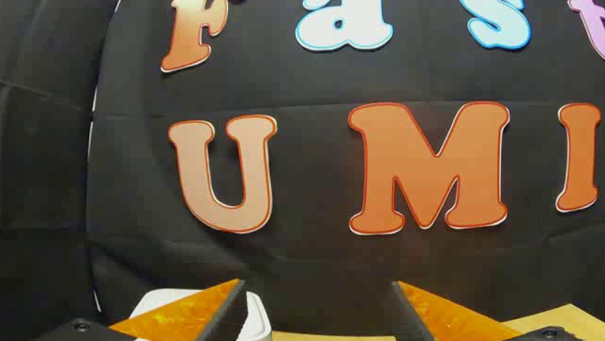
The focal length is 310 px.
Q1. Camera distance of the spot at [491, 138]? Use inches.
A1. Roughly 23 in

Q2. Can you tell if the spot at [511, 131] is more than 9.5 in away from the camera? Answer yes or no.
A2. Yes

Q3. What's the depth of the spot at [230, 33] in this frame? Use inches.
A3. Roughly 31 in

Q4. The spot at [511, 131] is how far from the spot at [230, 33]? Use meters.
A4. Roughly 0.84 m

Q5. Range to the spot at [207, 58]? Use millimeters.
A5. Roughly 815 mm

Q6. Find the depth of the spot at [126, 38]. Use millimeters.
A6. Roughly 884 mm

